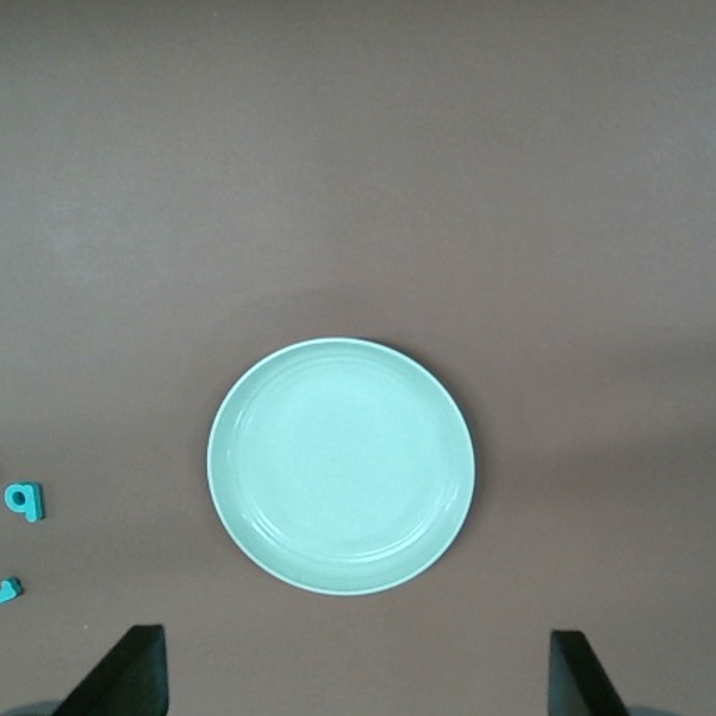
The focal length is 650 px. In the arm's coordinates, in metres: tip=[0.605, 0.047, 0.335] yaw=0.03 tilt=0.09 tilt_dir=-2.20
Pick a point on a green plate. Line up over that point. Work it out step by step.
Green plate: at (341, 465)
Going straight down, the gripper lands at: (411, 405)
Gap right in the image ≈ -0.054 m
Gap up in the image ≈ -0.047 m
Image right, in the arm's axes = (cos(yaw), sin(yaw)) = (cos(0.03), sin(0.03)) = (1.000, 0.030)
Image up, in the arm's axes = (-sin(yaw), cos(yaw)) = (-0.030, 1.000)
Move = gap right × image right + gap up × image up = -0.054 × (1.000, 0.030) + (-0.047) × (-0.030, 1.000) = (-0.053, -0.049) m
Target = tip + move = (0.605, 0.047) + (-0.053, -0.049) = (0.552, -0.002) m
Distance to move = √((-0.053)² + (-0.049)²) = 0.072 m
Already lined up (within 0.02 m)? 0.072 ≥ 0.02, so no
